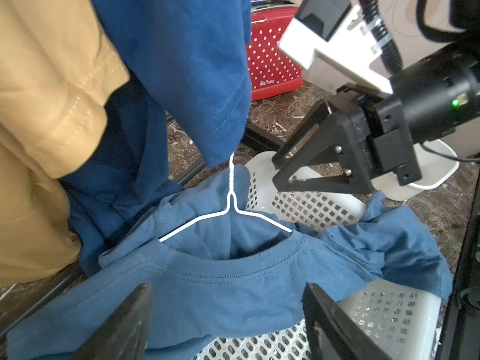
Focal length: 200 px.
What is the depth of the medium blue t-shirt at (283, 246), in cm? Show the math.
Real size ≈ 40.3 cm
Opposite edges: (53, 301), (415, 215)
Size in the image = √((415 - 53)² + (301 - 215)²) = 372 px
Depth = focal length · real size / size in the image = 200 · 40.3 / 372 = 21.7 cm
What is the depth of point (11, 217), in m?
0.174
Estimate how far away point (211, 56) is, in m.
0.094
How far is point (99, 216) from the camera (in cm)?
29.8
